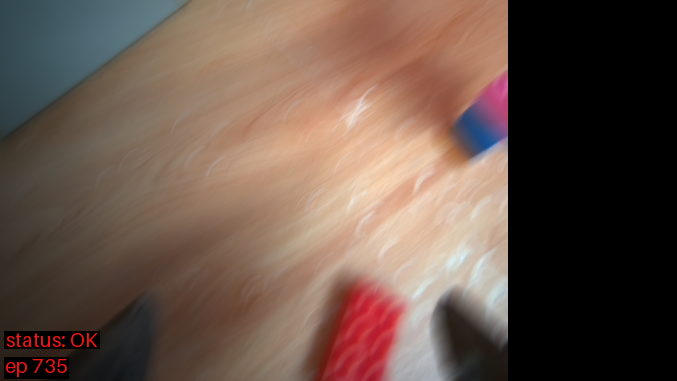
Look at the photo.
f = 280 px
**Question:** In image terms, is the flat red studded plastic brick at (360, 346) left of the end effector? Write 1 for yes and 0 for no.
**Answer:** 0

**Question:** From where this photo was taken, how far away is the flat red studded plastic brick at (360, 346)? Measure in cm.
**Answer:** 16.9 centimeters.

